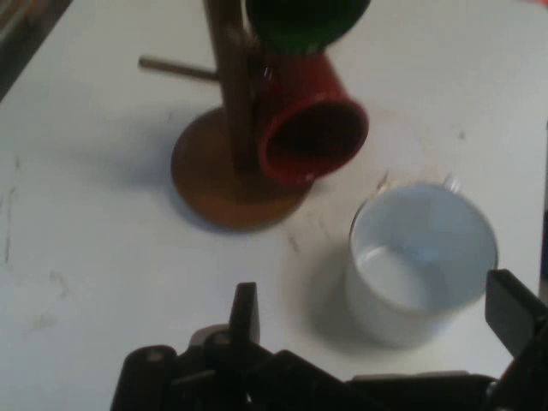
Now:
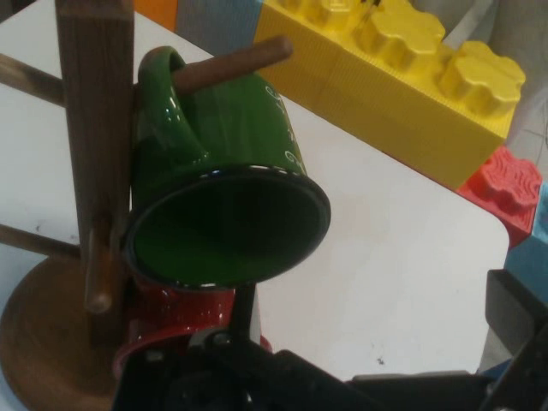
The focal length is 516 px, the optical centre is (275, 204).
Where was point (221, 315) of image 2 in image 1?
[323, 92]
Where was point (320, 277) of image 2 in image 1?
[393, 92]
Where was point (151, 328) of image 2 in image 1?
[279, 115]
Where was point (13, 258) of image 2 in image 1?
[163, 140]
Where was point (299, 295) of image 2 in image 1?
[380, 109]
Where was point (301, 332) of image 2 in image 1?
[390, 133]
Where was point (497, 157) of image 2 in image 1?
out of view
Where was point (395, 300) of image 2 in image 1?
[461, 91]
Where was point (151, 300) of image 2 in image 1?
[273, 98]
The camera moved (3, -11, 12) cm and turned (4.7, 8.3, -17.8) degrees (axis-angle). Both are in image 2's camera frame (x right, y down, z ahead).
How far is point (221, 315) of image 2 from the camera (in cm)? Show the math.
In image 1: (323, 92)
Lens distortion: small
With the camera's turn undone = (323, 92) rotated by (-4.7, -8.3, 17.8) degrees = (274, 144)
Shift in y = 144 − 315 = -171 px
Pixels from centre = 144 − 204 = -60 px
Depth = (focal length × move down − pixels from centre × move ahead) / shift = (516 × (-11) − (-60) × 12) / (-171) = (-5676 − (-720)) / (-171) = -4956 / (-171) = 29.0 cm
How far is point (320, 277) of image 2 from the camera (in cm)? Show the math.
In image 1: (393, 92)
Lens distortion: small
With the camera's turn undone = (393, 92) rotated by (-4.7, -8.3, 17.8) degrees = (337, 166)
Shift in y = 166 − 277 = -111 px
Pixels from centre = 166 − 204 = -38 px
Depth = (focal length × move down − pixels from centre × move ahead) / shift = (516 × (-11) − (-38) × 12) / (-111) = (-5676 − (-456)) / (-111) = -5220 / (-111) = 47.0 cm
